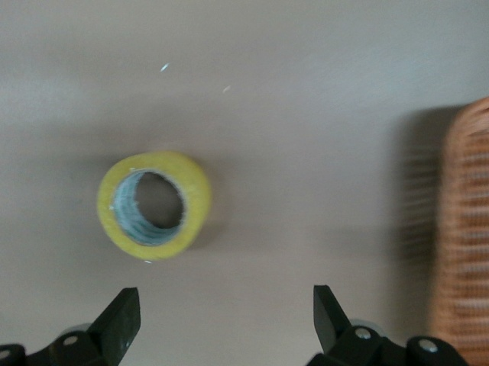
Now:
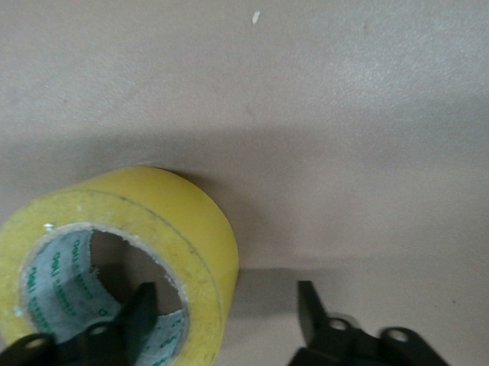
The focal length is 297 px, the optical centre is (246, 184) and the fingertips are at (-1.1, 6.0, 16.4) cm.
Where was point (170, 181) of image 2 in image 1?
[184, 156]
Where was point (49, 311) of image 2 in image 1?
[120, 212]
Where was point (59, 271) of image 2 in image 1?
[124, 196]
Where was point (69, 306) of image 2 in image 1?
[127, 214]
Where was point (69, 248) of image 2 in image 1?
[131, 186]
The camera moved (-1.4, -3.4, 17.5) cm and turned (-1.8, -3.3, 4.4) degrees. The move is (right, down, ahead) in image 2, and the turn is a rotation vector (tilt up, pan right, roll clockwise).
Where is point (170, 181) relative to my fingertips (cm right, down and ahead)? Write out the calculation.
Match in image 1: (184, 156)
Lens distortion: small
Corrected for the turn = (184, 156) rotated by (1.8, 3.3, -4.4) degrees = (199, 151)
Disparity in y = 151 - 181 = -30 px
Pixels from centre = 151 - 184 = -33 px
Depth = (focal length · move down - pixels from centre · move ahead) / disparity = (297 · (-3.4) - (-33) · 17.5) / (-30) = (-1009.8 - (-577.5)) / (-30) = -432.3 / (-30) = 14.4 cm
Right of the camera = (x - centre x) · depth / focal length = (170 - 246) · 14.4 / 297 = -3.7 cm
Down from the camera = (y - centre y) · depth / focal length = (181 - 184) · 14.4 / 297 = -0.1 cm
Offset = (right, down, depth) - fingertips = (-3.7, -0.1, 14.4) - (-1.1, 6.0, 16.4) = (-2.6, -6.1, -2.0) cm
Would closing now pinch that exact spot? no
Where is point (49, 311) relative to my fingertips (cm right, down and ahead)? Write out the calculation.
Match in image 1: (120, 212)
Lens distortion: small
Corrected for the turn = (120, 212) rotated by (1.8, 3.3, -4.4) degrees = (142, 211)
Disparity in y = 211 - 311 = -100 px
Pixels from centre = 211 - 184 = 27 px
Depth = (focal length · move down - pixels from centre · move ahead) / disparity = (297 · (-3.4) - 27 · 17.5) / (-100) = (-1009.8 - 472.5) / (-100) = -1482.3 / (-100) = 14.8 cm
Right of the camera ≈ -10.0 cm
Down from the camera ≈ 6.5 cm
Offset = (right, down, depth) - fingertips = (-10.0, 6.5, 14.8) - (-1.1, 6.0, 16.4) = (-8.9, 0.5, -1.6) cm
Would closing now pinch that exact spot? no
